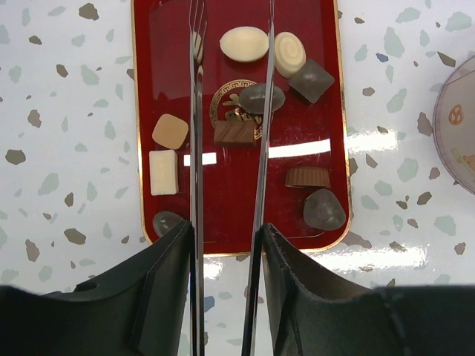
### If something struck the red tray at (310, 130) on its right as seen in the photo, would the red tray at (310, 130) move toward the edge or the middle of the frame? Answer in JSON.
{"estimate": "the middle"}

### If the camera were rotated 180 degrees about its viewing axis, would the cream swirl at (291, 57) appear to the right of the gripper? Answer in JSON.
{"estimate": "no"}

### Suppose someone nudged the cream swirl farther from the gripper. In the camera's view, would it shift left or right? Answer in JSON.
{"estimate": "right"}

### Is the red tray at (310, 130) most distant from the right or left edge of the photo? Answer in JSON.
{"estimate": "left"}

